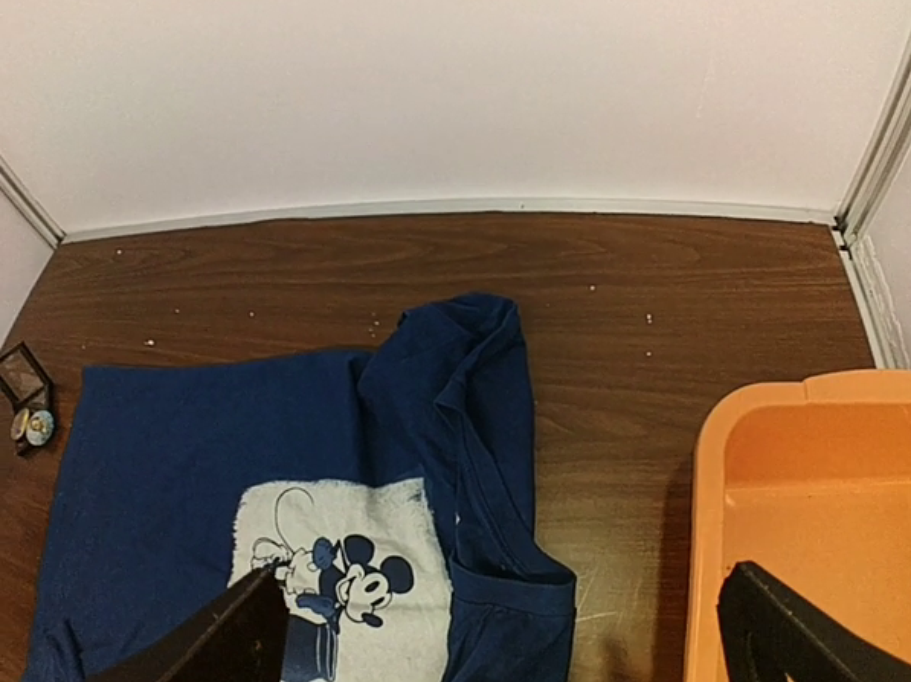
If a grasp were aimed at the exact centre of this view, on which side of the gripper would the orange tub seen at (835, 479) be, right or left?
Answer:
right
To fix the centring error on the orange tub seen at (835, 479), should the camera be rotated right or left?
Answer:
right
